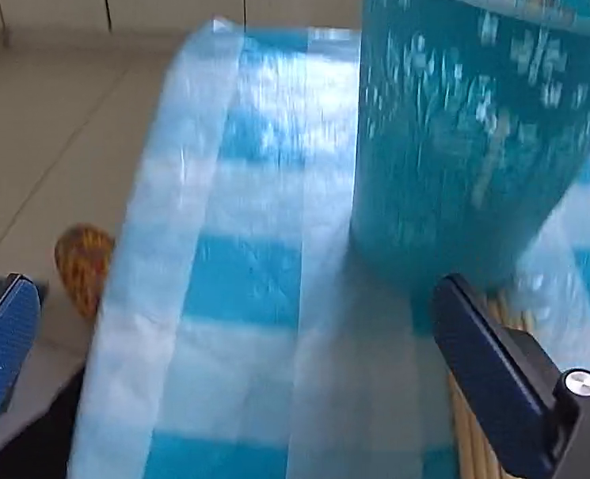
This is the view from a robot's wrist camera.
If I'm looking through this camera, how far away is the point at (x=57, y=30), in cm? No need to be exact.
114 centimeters
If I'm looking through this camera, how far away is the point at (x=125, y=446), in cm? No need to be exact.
18 centimeters
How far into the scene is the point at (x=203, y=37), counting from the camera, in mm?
390 millimeters
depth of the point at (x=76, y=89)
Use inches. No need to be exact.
42 inches
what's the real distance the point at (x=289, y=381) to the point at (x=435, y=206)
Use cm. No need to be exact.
10 centimeters
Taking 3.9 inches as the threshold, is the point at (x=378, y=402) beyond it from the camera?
Yep
